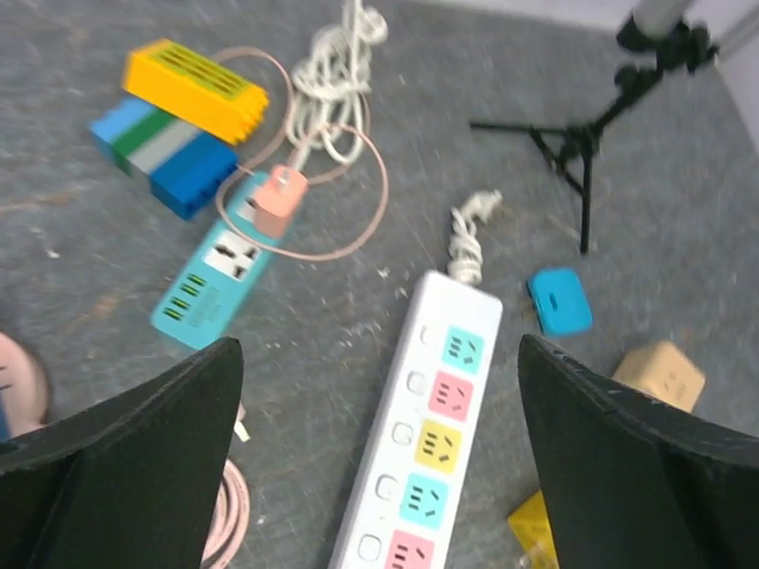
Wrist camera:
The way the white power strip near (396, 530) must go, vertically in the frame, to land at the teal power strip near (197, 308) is up.
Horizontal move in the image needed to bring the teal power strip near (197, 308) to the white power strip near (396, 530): right.
